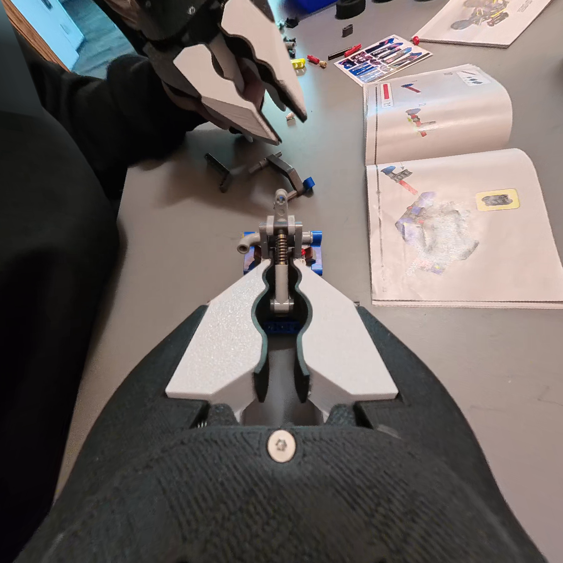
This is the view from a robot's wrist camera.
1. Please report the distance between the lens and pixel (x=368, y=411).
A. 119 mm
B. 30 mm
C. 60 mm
C
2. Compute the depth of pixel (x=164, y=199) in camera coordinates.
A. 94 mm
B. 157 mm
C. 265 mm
C
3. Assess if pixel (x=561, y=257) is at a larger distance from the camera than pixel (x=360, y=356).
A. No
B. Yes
B
